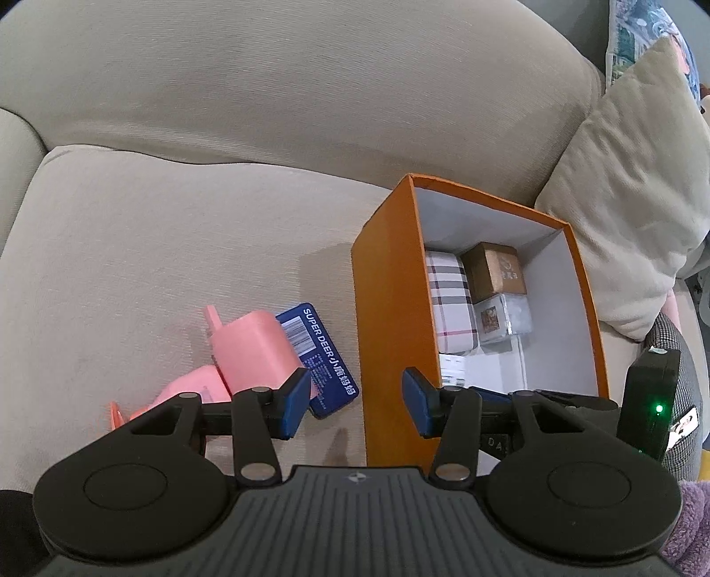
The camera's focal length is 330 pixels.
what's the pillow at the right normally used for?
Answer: It's for resting or leaning on when sitting on the sofa.
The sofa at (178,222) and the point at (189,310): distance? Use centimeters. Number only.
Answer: 8.6
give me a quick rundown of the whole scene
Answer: A black gripper with blue fingertips is over a light beige sofa. An orange box with a white interior holds a few small items, and two pink objects and a dark blue packet lie on the seat beside it. Pillows and some fabric are at the right side.
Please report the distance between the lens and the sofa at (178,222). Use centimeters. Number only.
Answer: 26.7
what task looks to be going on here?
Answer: It looks like small items are being moved into or out of the open box.
